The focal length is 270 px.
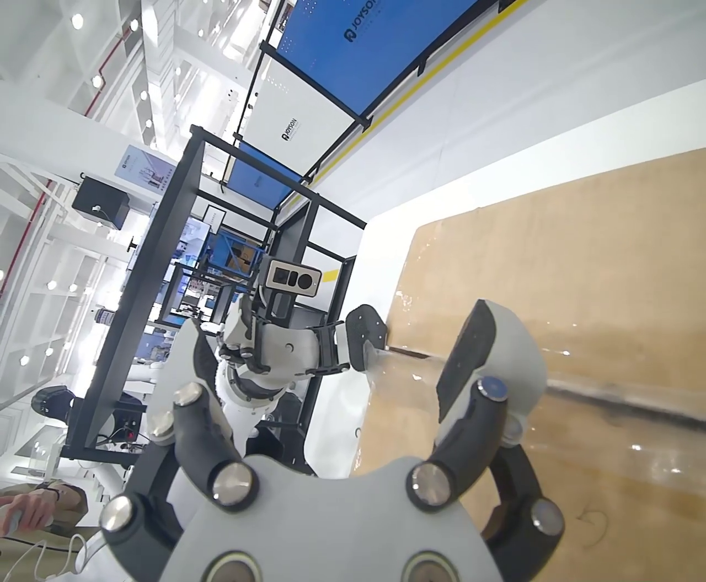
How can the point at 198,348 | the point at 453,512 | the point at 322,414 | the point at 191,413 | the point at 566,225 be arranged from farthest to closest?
the point at 322,414 → the point at 566,225 → the point at 198,348 → the point at 191,413 → the point at 453,512

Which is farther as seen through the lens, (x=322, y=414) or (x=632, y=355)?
(x=322, y=414)

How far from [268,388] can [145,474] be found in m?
0.199

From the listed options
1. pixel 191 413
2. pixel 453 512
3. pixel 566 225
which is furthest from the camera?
pixel 566 225

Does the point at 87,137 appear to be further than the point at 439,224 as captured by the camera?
Yes

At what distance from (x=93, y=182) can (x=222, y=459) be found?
3862 millimetres

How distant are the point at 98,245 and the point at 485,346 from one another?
5.104 m

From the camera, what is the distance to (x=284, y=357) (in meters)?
0.245

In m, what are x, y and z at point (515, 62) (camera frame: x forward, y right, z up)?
(1.179, 0.836, 1.122)

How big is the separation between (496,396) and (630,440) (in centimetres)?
8.0

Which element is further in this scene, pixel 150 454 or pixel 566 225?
pixel 566 225

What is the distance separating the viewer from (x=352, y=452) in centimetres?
46.8

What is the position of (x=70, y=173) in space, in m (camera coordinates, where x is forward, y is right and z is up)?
(2.535, -2.793, 1.225)

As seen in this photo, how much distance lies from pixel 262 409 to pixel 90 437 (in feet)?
1.741

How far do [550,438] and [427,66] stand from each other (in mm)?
2593

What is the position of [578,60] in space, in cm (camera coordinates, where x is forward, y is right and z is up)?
(90.0, 91.3, 90.5)

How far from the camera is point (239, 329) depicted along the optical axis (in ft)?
0.632

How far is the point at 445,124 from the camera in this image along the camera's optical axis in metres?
1.464

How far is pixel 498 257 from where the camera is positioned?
167mm

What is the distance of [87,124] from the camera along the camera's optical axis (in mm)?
2474

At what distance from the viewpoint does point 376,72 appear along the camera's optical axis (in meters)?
1.963

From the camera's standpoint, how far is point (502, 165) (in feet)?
1.260

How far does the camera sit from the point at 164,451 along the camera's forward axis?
0.074 meters
